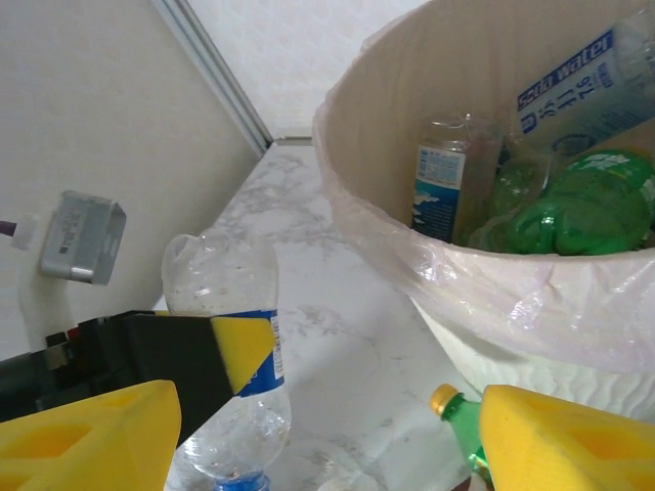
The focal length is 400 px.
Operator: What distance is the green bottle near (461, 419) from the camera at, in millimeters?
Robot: 358mm
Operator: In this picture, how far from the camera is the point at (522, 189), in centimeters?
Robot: 32.2cm
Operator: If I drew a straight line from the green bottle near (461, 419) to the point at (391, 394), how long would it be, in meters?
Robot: 0.093m
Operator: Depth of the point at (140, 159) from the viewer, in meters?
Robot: 0.710m
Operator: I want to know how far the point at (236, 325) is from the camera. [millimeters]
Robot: 183mm
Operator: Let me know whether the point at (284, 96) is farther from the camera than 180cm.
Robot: no
